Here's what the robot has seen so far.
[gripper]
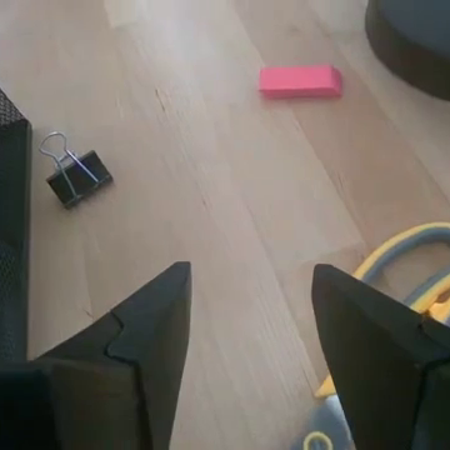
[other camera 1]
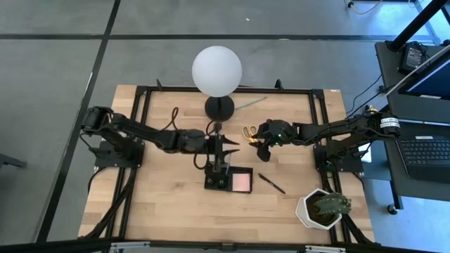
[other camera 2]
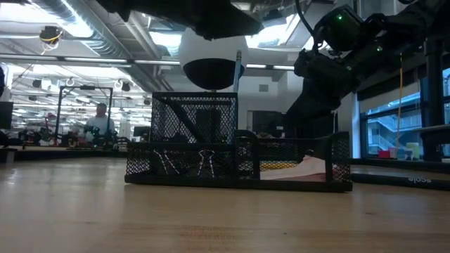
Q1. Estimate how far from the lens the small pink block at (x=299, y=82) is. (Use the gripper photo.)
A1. 9.8in

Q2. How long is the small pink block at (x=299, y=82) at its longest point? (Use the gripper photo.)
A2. 2.0in

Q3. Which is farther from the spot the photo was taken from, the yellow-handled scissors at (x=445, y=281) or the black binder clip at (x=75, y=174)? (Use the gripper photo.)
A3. the black binder clip

